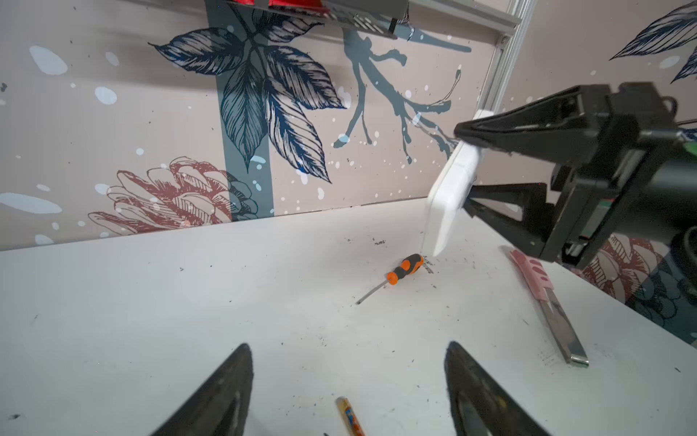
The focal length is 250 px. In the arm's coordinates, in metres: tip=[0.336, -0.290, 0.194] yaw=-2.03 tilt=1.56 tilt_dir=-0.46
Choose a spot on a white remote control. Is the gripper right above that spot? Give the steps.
White remote control: at (450, 196)
Where the gripper would land: below the image
Error right in the image ≈ 0.058 m
Error up in the image ≈ 0.071 m
Image right, in the arm's axes = (cos(yaw), sin(yaw)) = (cos(-2.03), sin(-2.03)) = (-0.443, -0.896)
Image up, in the arm's axes = (-sin(yaw), cos(yaw)) = (0.896, -0.443)
Move = error right × image right + error up × image up = 0.058 × (-0.443, -0.896) + 0.071 × (0.896, -0.443) = (0.038, -0.083) m
New position = tip + move = (0.336, -0.290) + (0.038, -0.083) = (0.374, -0.373) m
Distance to move = √(0.038² + (-0.083)²) = 0.091 m
Lined up (within 0.02 m)? 0.091 ≥ 0.02, so no
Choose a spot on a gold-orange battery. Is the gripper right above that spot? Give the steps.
Gold-orange battery: at (349, 415)
Where the gripper would land: below the image
Error right in the image ≈ 0.027 m
Error up in the image ≈ 0.065 m
Image right, in the arm's axes = (cos(yaw), sin(yaw)) = (cos(-2.03), sin(-2.03)) = (-0.443, -0.896)
Image up, in the arm's axes = (-sin(yaw), cos(yaw)) = (0.896, -0.443)
Move = error right × image right + error up × image up = 0.027 × (-0.443, -0.896) + 0.065 × (0.896, -0.443) = (0.046, -0.053) m
New position = tip + move = (0.336, -0.290) + (0.046, -0.053) = (0.382, -0.343) m
Distance to move = √(0.046² + (-0.053)²) = 0.070 m
Lined up (within 0.02 m)? 0.070 ≥ 0.02, so no
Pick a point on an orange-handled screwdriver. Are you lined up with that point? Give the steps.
Orange-handled screwdriver: at (405, 267)
Where the gripper would land: below the image
Error right in the image ≈ 0.121 m
Error up in the image ≈ 0.258 m
Image right, in the arm's axes = (cos(yaw), sin(yaw)) = (cos(-2.03), sin(-2.03)) = (-0.443, -0.896)
Image up, in the arm's axes = (-sin(yaw), cos(yaw)) = (0.896, -0.443)
Move = error right × image right + error up × image up = 0.121 × (-0.443, -0.896) + 0.258 × (0.896, -0.443) = (0.178, -0.223) m
New position = tip + move = (0.336, -0.290) + (0.178, -0.223) = (0.514, -0.513) m
Distance to move = √(0.178² + (-0.223)²) = 0.285 m
Lined up (within 0.02 m)? 0.285 ≥ 0.02, so no
